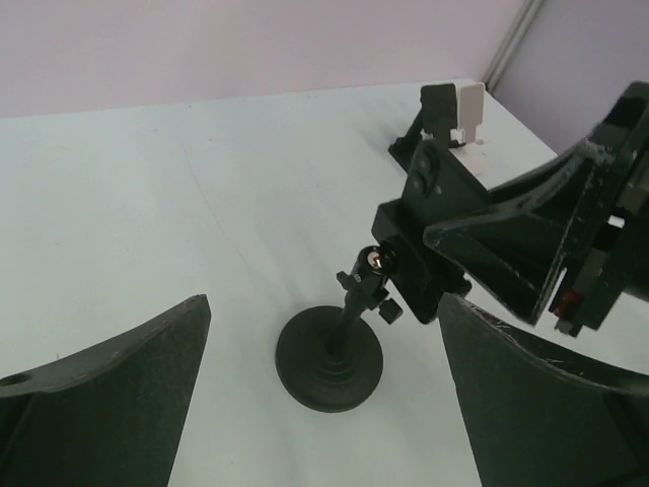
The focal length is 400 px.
### Depth to the spot at pixel (69, 457), please.
Its depth is about 2.7 inches.

### In the actual world, the spot at pixel (69, 457) is how far from the spot at pixel (608, 30)?
Looks like 37.1 inches.

### How far does the spot at pixel (603, 270) lie from the point of view of this shot?
It's roughly 6.3 inches from the lens.

### How far are the spot at pixel (192, 241) and the spot at pixel (603, 270) from each other?
16.3 inches or so.

### Estimate how far from the lens the spot at pixel (192, 241) is.
Roughly 18.5 inches.

